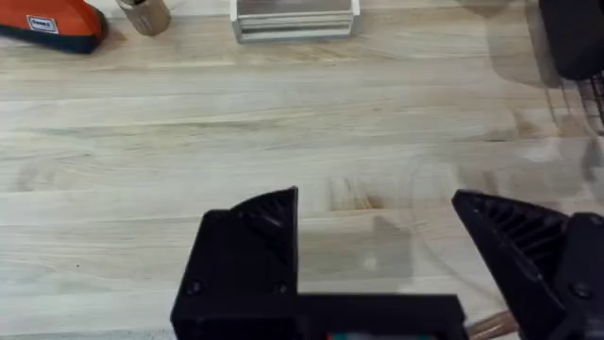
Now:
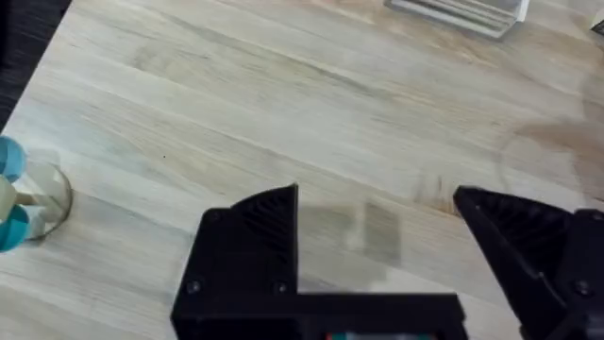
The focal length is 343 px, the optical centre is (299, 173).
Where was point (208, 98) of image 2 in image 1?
[102, 193]
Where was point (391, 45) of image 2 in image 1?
[258, 76]
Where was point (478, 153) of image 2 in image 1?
[371, 143]
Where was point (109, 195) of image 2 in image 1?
[34, 327]
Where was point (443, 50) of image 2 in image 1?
[306, 63]
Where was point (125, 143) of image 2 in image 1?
[33, 269]
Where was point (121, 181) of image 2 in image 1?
[41, 309]
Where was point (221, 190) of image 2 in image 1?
[144, 276]
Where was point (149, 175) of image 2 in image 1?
[68, 290]
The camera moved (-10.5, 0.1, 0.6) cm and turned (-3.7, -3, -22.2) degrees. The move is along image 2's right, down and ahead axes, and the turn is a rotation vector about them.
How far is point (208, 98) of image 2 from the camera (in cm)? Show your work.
Match in image 1: (102, 193)
Lens distortion: small
Without the rotation = (102, 193) rotated by (3.7, 3, 22.2) degrees = (135, 100)
Disparity in x = 135 - 208 = -73 px
Pixels from centre = 135 - 299 = -164 px
Depth = (focal length * move right - pixels from centre * move ahead) / disparity = (343 * (-10.5) - (-164) * 0.6) / (-73) = (-3601.5 - (-98.4)) / (-73) = -3503.1 / (-73) = 48.0 cm
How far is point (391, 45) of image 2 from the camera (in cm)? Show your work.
Match in image 1: (258, 76)
Lens distortion: small
Without the rotation = (258, 76) rotated by (3.7, 3, 22.2) degrees = (320, 47)
Disparity in x = 320 - 391 = -71 px
Pixels from centre = 320 - 299 = 21 px
Depth = (focal length * move right - pixels from centre * move ahead) / disparity = (343 * (-10.5) - 21 * 0.6) / (-71) = (-3601.5 - 12.6) / (-71) = -3614.1 / (-71) = 50.9 cm
